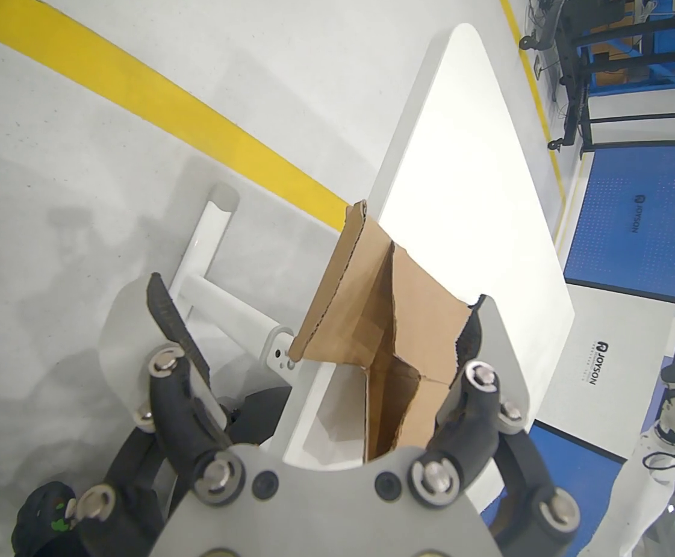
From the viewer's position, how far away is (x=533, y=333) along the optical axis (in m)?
0.526

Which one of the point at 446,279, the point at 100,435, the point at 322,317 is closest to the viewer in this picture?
the point at 322,317

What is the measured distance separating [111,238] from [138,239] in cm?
4.9

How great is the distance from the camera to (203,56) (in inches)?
23.86

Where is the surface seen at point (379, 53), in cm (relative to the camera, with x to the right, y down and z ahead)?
(14.0, -74.2, 93.7)

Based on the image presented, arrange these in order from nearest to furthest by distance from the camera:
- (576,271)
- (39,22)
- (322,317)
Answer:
(322,317) < (39,22) < (576,271)

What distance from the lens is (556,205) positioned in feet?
9.081

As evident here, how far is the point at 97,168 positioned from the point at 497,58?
1866mm

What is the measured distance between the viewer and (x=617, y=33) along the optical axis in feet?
5.254

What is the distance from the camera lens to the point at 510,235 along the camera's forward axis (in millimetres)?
299

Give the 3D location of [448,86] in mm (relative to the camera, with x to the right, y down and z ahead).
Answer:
(70, -121, 180)

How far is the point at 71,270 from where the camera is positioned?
1.701 feet

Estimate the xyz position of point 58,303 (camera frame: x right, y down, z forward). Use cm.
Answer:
(-53.2, 4.8, 51.1)

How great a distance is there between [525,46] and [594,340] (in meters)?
2.534

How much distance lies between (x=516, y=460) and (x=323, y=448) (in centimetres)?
12.1

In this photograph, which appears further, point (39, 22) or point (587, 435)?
point (587, 435)

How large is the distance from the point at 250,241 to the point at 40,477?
68.4cm

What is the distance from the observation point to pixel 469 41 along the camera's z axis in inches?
7.39

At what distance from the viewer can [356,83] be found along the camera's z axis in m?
0.901

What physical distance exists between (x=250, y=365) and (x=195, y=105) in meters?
0.655

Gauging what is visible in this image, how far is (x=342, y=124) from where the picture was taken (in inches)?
35.19

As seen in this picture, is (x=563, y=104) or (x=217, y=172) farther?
(x=563, y=104)

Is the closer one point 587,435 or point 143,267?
point 143,267
